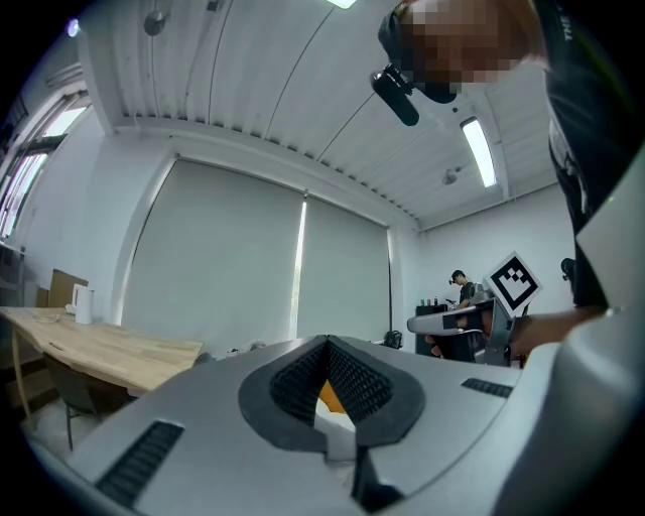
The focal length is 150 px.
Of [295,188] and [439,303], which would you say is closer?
[295,188]

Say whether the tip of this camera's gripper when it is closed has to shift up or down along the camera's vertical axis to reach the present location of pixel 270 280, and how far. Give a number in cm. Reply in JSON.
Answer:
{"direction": "down", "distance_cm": 15.2}

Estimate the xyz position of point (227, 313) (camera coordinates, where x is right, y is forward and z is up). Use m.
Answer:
(-0.933, 1.273, -0.507)

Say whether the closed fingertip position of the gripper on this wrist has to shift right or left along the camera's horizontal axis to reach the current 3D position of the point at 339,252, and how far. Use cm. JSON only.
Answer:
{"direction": "right", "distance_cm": 20.0}

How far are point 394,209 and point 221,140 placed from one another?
2820mm

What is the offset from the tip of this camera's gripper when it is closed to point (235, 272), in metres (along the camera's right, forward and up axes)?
(-0.896, 1.278, -0.058)

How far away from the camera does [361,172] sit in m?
1.969

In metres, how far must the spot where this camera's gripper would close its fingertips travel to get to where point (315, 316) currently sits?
1.716

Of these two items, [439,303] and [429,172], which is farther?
[439,303]

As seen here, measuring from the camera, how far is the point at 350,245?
221.4 centimetres

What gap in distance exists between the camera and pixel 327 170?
6.173 feet

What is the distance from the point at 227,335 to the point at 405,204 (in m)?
3.303

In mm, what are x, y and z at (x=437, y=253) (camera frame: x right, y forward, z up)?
(2383, 2735, 169)

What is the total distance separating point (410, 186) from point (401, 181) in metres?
0.209

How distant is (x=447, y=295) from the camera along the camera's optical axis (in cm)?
242.2

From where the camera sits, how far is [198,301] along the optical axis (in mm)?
1151

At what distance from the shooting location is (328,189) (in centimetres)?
202.5

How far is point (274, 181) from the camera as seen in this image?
1764 mm

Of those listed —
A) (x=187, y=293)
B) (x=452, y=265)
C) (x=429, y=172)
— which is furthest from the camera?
(x=452, y=265)

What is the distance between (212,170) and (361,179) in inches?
79.92

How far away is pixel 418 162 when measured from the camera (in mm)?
1621

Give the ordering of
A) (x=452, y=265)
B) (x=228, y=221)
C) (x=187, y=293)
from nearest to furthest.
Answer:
(x=187, y=293)
(x=228, y=221)
(x=452, y=265)

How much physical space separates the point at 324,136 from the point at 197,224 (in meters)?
1.692

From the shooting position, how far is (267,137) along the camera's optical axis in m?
1.463

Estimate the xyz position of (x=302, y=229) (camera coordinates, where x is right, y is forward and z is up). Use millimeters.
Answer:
(-267, 1869, 406)

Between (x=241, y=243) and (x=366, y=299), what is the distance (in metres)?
1.825

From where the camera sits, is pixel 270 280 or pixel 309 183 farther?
pixel 309 183
